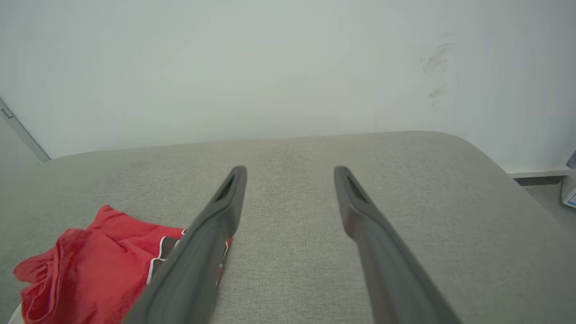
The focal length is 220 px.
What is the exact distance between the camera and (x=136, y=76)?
63.0 centimetres

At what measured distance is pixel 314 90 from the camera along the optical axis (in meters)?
0.615

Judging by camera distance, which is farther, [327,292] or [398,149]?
[398,149]

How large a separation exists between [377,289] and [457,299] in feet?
0.734

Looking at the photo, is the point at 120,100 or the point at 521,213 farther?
the point at 120,100

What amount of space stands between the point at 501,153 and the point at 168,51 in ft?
3.394

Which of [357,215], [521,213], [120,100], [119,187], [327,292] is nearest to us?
[357,215]

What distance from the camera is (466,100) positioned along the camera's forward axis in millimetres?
592

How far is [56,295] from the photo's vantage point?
20.1cm

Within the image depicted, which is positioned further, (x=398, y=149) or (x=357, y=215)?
(x=398, y=149)

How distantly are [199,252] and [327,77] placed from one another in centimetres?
59.9

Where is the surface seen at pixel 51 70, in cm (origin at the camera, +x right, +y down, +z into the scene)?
(-72.6, -27.2, 63.8)

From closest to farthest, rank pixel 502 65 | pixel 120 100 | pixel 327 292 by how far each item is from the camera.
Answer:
pixel 327 292
pixel 502 65
pixel 120 100

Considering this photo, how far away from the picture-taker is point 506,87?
0.562 metres

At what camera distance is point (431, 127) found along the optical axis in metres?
0.644

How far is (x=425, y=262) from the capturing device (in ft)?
0.775

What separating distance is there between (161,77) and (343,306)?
0.699 m

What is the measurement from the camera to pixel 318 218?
0.295 meters

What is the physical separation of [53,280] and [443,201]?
0.471 meters

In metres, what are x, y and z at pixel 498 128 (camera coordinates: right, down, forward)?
(0.623, -0.091, 0.624)

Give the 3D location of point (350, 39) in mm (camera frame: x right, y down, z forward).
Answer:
(157, -295, 540)

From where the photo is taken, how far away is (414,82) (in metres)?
0.580

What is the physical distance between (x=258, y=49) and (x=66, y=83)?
24.78 inches
